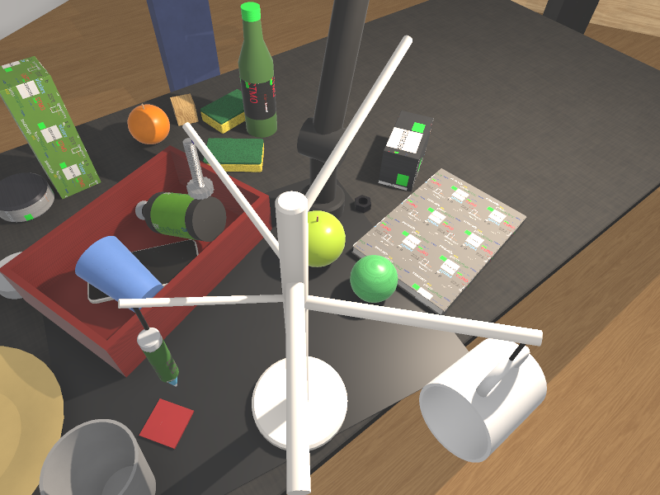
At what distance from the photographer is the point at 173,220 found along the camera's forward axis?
656mm

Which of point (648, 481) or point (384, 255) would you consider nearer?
point (384, 255)

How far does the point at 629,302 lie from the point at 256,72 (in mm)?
1539

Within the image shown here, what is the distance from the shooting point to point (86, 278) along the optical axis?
613mm

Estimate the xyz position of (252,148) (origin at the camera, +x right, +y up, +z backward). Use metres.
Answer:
(-0.139, 0.176, -0.834)

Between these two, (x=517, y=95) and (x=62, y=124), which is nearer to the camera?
(x=62, y=124)

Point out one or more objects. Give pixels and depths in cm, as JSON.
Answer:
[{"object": "block", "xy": [184, 109], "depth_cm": 88.4}, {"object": "box", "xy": [405, 150], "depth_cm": 76.8}, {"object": "marker", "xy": [158, 355], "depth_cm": 34.5}, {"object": "sponge", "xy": [238, 153], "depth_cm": 82.4}]

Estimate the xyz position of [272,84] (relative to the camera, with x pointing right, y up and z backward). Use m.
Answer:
(-0.101, 0.288, -0.825)

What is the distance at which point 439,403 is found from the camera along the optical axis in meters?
0.447

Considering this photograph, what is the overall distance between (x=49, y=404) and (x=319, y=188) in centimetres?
45.4

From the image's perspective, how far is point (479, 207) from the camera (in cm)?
77.0

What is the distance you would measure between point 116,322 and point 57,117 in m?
0.319

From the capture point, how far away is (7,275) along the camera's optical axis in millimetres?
586

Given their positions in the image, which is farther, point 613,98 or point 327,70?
point 613,98

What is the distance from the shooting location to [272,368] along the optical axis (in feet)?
1.922

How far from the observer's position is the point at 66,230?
25.30 inches

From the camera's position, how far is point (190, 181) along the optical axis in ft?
1.435

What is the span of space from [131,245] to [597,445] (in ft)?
4.473
